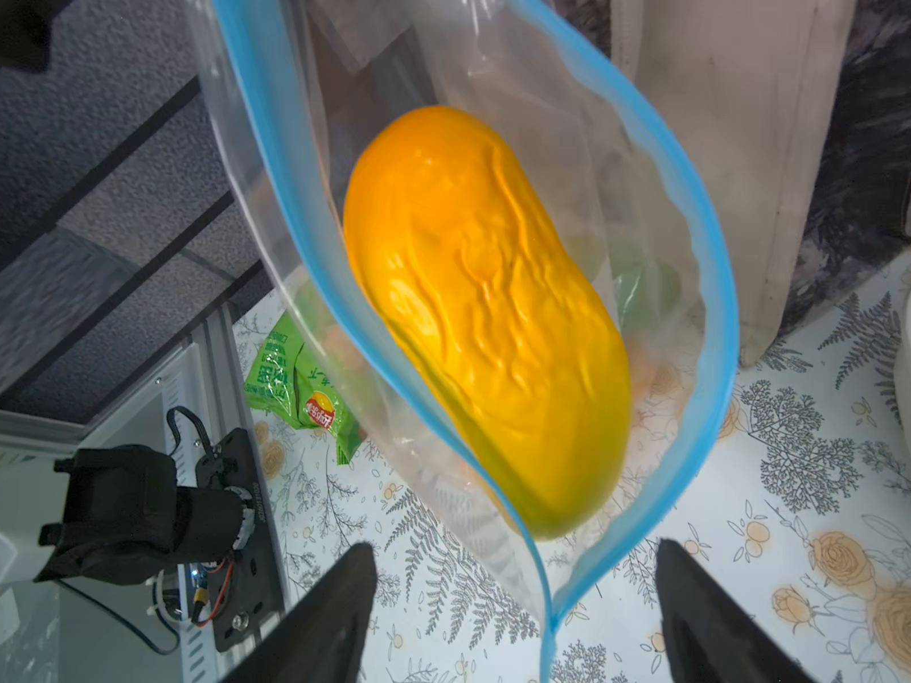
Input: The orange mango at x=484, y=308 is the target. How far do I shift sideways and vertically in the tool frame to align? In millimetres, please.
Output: 6 to the left, 55 up
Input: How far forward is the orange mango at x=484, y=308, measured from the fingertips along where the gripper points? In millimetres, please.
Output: 22
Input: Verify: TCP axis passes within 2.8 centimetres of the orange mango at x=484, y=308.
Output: no
